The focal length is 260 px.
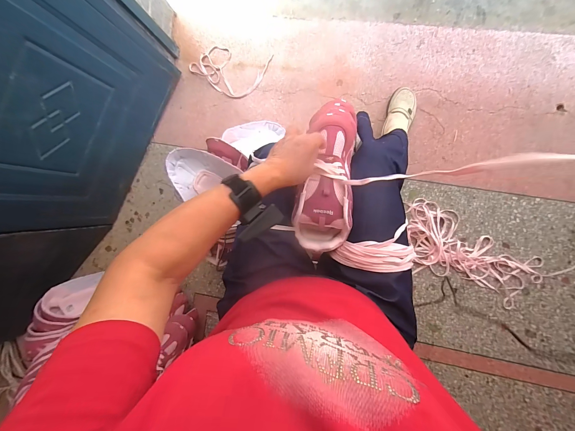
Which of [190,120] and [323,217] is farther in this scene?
[190,120]

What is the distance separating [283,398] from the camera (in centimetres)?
18.5

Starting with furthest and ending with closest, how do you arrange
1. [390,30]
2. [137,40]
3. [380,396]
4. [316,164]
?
[390,30]
[137,40]
[316,164]
[380,396]

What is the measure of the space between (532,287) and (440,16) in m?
0.983

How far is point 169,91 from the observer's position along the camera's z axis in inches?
38.59

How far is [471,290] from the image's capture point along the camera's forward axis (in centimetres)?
88.3

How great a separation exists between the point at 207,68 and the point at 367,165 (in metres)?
0.824

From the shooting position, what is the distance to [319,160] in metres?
0.463

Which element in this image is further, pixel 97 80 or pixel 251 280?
pixel 97 80

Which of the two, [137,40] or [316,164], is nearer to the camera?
[316,164]

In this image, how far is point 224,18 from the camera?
1027 millimetres

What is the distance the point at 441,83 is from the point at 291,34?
56.5 centimetres

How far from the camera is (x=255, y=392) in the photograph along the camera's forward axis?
18.3 centimetres

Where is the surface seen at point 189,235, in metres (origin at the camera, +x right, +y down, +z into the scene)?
(-0.110, 0.023, 0.296)

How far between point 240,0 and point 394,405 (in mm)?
1319

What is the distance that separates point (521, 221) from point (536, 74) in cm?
49.9

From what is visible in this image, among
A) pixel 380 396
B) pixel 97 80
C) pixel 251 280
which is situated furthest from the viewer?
pixel 97 80

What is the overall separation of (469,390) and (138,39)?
1589 mm

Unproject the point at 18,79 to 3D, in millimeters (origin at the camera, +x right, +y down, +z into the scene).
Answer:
(-604, -305, 592)

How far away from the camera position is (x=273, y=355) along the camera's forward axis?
0.205 metres

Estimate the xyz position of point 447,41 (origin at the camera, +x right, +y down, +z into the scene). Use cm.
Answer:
(55.7, -60.5, 91.8)

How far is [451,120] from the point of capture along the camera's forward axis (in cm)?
89.0

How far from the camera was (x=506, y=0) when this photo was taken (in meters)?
0.943
